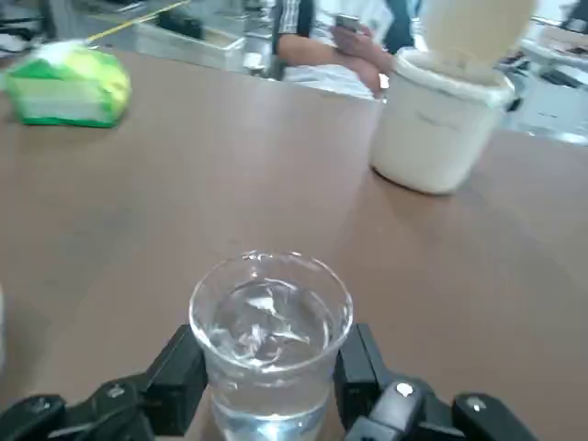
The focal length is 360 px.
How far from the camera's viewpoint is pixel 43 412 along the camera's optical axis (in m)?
0.087

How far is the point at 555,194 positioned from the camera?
50.6cm

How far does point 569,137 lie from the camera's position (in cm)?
224.2

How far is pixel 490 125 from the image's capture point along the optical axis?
0.379 meters

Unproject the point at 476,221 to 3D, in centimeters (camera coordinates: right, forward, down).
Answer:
(20.8, 41.1, -0.3)

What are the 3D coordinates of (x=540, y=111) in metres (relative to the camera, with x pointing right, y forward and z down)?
(1.490, 2.151, -0.689)

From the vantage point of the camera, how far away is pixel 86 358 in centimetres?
21.2

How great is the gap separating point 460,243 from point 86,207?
367 mm

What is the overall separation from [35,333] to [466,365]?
289mm

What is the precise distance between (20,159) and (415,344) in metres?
0.408

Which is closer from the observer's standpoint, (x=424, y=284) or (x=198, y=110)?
(x=424, y=284)

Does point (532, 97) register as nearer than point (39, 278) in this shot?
No

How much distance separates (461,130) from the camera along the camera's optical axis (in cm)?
37.7

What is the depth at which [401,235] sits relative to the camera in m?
0.364

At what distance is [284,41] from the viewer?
1194mm

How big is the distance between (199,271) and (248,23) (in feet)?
16.830

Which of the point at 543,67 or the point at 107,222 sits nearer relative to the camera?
the point at 107,222

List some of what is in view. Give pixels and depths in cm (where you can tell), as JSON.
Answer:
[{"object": "person", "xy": [341, 45], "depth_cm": 111.5}, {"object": "measuring cup", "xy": [271, 322]}]
